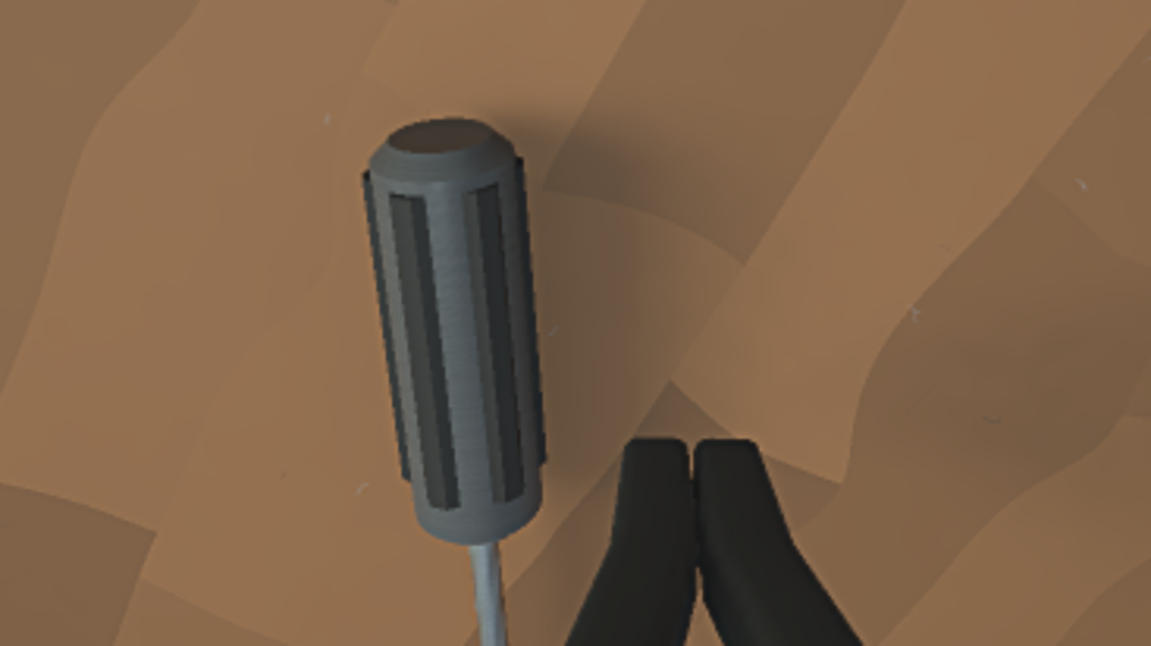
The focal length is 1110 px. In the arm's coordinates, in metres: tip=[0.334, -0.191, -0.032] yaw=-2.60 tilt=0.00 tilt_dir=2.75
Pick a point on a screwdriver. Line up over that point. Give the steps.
Screwdriver: at (462, 349)
Going straight down, the gripper lands at: (675, 350)
Error right in the picture ≈ -0.032 m
Error up in the picture ≈ 0.013 m
Picture right, in the arm's axes = (cos(yaw), sin(yaw)) = (cos(-2.60), sin(-2.60)) = (-0.857, -0.516)
Picture up, in the arm's axes = (-sin(yaw), cos(yaw)) = (0.516, -0.857)
Move = error right * picture right + error up * picture up = -0.032 * (-0.857, -0.516) + 0.013 * (0.516, -0.857) = (0.034, 0.005) m
Goal = tip + move = (0.334, -0.191) + (0.034, 0.005) = (0.368, -0.186) m
Length of the move = sqrt(0.034^2 + 0.005^2) = 0.034 m
Lined up already (within 0.02 m)? 0.034 >= 0.02, so no
